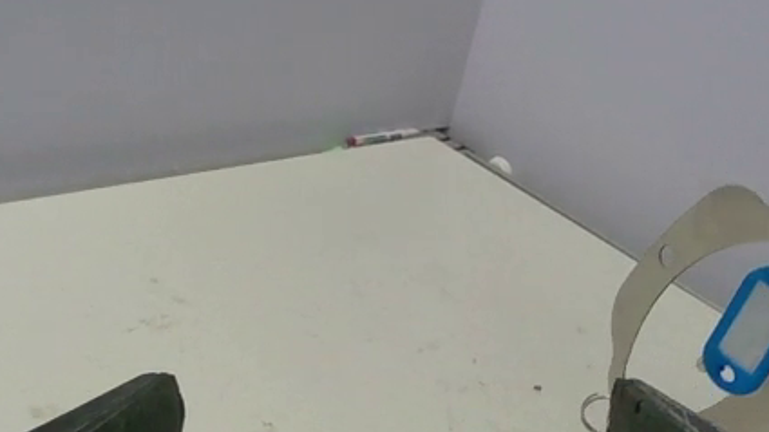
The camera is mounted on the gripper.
The off-center distance of the blue tag at x=766, y=311 from the gripper centerline is 10.7 cm to the right.
Only counting the approach direction, the blue tag at x=766, y=311 is forward of the fingertip plane by 6.4 cm.
